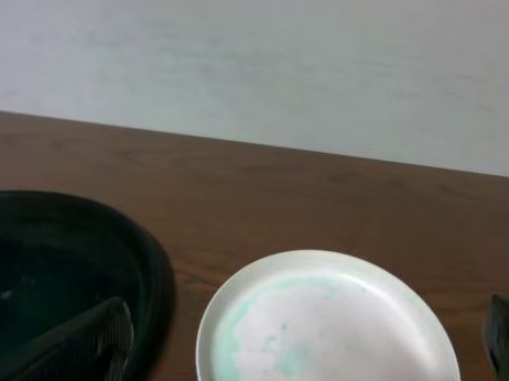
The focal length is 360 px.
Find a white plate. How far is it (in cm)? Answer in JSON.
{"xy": [317, 328], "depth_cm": 28.6}
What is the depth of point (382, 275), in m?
0.32
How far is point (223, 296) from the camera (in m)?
0.28
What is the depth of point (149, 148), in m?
0.57
